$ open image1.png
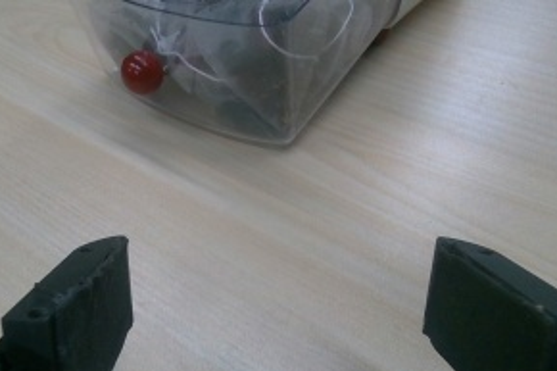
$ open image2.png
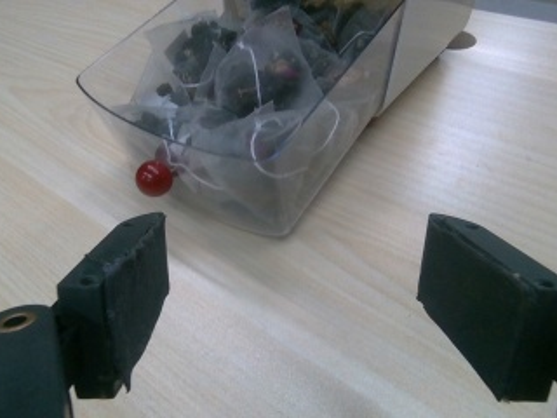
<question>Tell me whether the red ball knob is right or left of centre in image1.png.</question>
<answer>left</answer>
